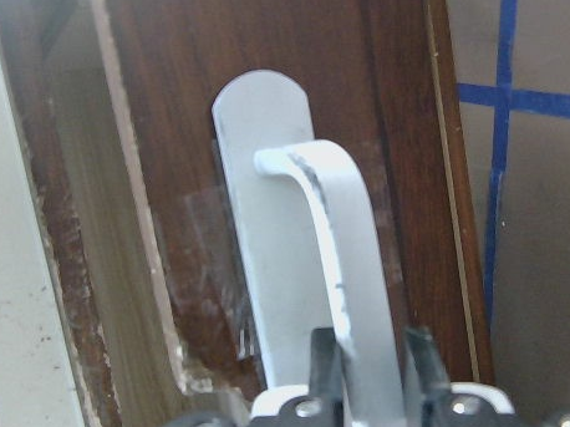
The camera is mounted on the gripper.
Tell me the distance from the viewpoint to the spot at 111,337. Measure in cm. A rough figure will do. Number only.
23

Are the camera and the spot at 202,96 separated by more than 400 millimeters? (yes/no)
no

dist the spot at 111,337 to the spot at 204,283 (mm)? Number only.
87

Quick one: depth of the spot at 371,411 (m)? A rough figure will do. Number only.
0.14

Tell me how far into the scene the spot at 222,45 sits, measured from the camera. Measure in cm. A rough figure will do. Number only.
16

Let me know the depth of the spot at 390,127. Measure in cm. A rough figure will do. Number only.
28

